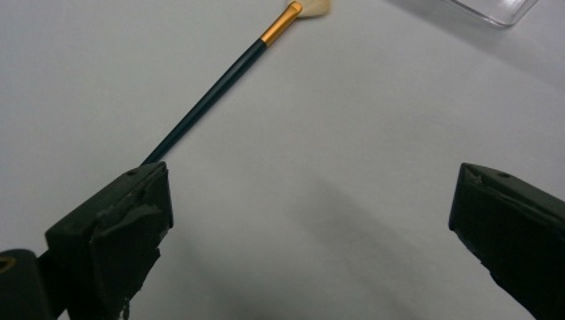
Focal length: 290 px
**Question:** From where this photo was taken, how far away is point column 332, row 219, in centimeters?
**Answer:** It's 15.0 centimeters away.

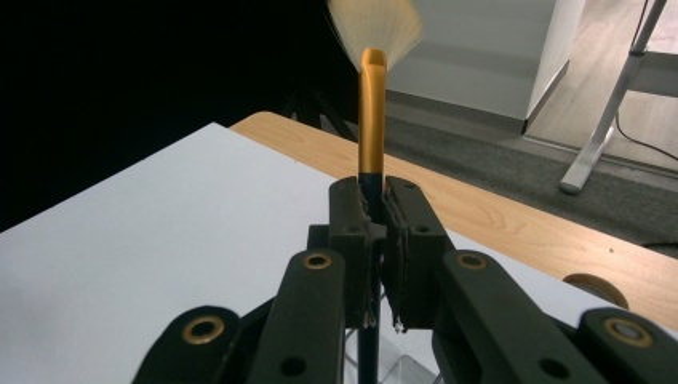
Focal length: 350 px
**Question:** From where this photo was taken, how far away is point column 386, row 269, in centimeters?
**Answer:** It's 8.7 centimeters away.

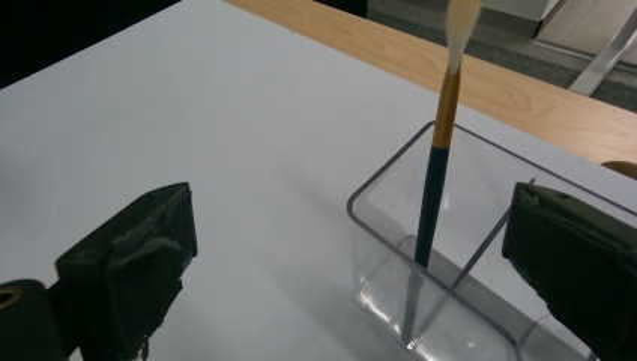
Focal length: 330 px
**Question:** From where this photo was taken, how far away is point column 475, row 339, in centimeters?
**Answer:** It's 10.3 centimeters away.

